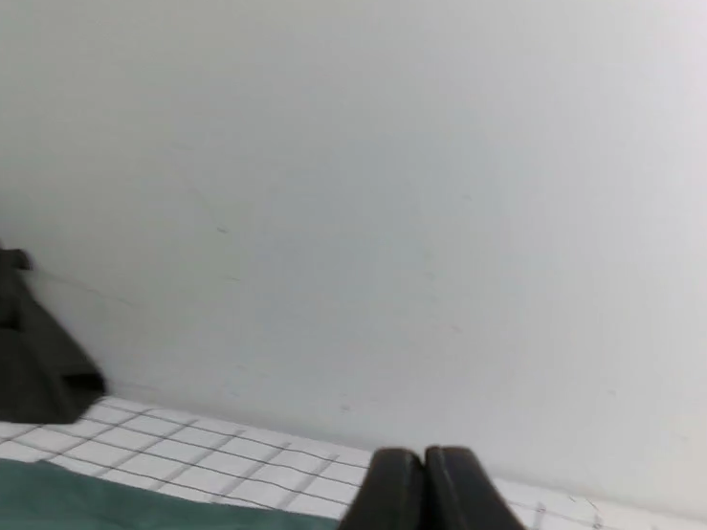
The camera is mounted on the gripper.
**In terms of distance to the camera, which is greater: the spot at pixel <575, 360> or the spot at pixel <7, 333>?**
From the camera's viewpoint, the farther of the spot at pixel <575, 360> and the spot at pixel <7, 333> is the spot at pixel <7, 333>.

**How far is the spot at pixel <308, 457> from where the picture was taken?**
From the look of it, the spot at pixel <308, 457> is 29.9 inches from the camera.

**I'd like to know how much farther the spot at pixel <303, 159> is than the spot at pixel <642, 26> from where the camera is.**
Behind the spot at pixel <642, 26>, at a greater camera distance, sits the spot at pixel <303, 159>, by 4.9 inches.

**The spot at pixel <303, 159> to the spot at pixel <7, 333>, how far?**
The straight-line distance between the spot at pixel <303, 159> and the spot at pixel <7, 333> is 12.5 inches.

**Estimate how far from the lens the spot at pixel <396, 36> is.**
Relative to the camera, the spot at pixel <396, 36> sits at a depth of 26.9 inches.

**From the spot at pixel <396, 36>, how far is the spot at pixel <575, 360>?**
The Euclidean distance from the spot at pixel <396, 36> to the spot at pixel <575, 360> measures 11.6 inches.

